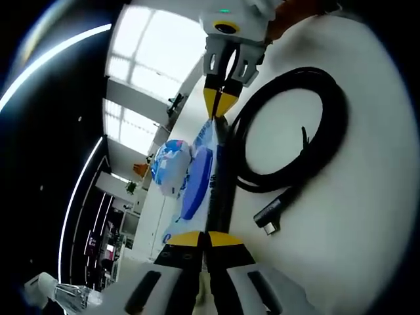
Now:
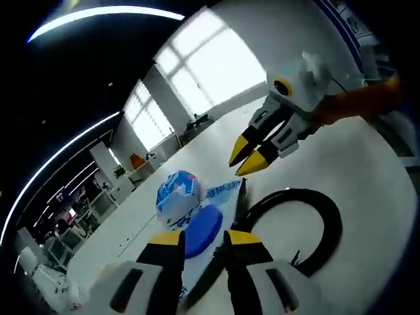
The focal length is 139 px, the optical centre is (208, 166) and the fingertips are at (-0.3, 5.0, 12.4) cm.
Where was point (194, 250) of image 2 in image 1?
[192, 204]
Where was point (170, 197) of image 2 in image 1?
[163, 166]
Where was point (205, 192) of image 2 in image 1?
[193, 145]
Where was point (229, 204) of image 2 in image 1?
[213, 139]
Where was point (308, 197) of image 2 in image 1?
[291, 82]
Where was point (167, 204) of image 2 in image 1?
[163, 175]
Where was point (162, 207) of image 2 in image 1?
[160, 179]
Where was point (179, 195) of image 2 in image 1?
[169, 159]
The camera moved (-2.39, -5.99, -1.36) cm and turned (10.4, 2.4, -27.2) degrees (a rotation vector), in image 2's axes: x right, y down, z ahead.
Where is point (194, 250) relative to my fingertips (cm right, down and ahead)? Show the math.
Same point in image 1: (192, 204)
Lens distortion: too large to triangulate
Depth by eye ≈ 15.9 cm
Right of the camera ≈ -1.8 cm
Down from the camera ≈ 11.1 cm
From the fingertips = (right, down, depth) - fingertips = (-1.8, 11.1, 15.9) - (-0.3, 5.0, 12.4) = (-1.5, 6.1, 3.5) cm
If I closed now, would that point be between the fingertips? no
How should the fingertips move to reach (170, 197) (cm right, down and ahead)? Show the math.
Same point in image 1: (163, 166)
Lens distortion: small
Corrected for the turn = (163, 166) rotated by (-10.4, -2.4, 27.2) degrees = (156, 168)
Shift in y = 168 - 197 = -29 px
Pixels from centre = 168 - 166 = 2 px
Depth = (focal length * move down - pixels from centre * move ahead) / shift = (139 * (-5.99) - 2 * (-1.36)) / (-29) = (-832.61 - (-2.72)) / (-29) = -829.89 / (-29) = 28.6 cm
Right of the camera ≈ -8.2 cm
Down from the camera ≈ 6.8 cm
From the fingertips = (right, down, depth) - fingertips = (-8.2, 6.8, 28.6) - (-0.3, 5.0, 12.4) = (-7.9, 1.8, 16.2) cm
If I closed now, would that point be between the fingertips? no
